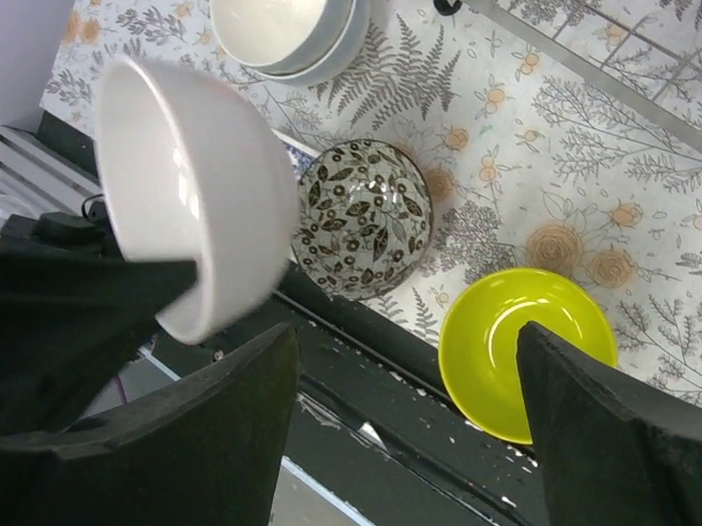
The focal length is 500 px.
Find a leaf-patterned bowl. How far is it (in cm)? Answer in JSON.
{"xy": [362, 235], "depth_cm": 41.2}
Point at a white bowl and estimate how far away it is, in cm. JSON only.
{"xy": [194, 169], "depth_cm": 15.4}
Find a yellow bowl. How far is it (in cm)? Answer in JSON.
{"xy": [518, 296], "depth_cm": 35.6}
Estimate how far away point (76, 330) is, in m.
0.199
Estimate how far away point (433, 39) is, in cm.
40.5
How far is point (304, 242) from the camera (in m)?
0.388
